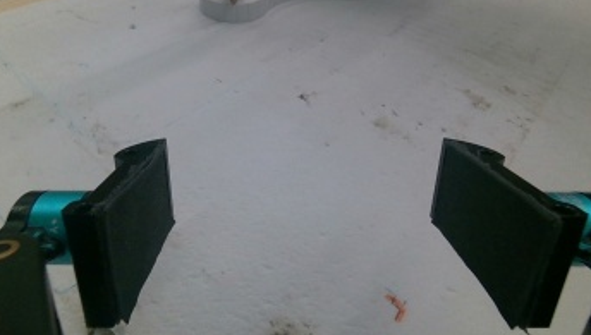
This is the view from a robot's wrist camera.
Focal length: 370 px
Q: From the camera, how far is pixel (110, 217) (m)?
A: 0.068
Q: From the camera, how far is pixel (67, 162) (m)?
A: 0.187
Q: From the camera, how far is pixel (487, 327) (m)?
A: 0.154
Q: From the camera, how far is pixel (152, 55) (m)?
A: 0.259
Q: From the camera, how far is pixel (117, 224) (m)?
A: 0.072
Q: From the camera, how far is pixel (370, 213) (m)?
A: 0.185
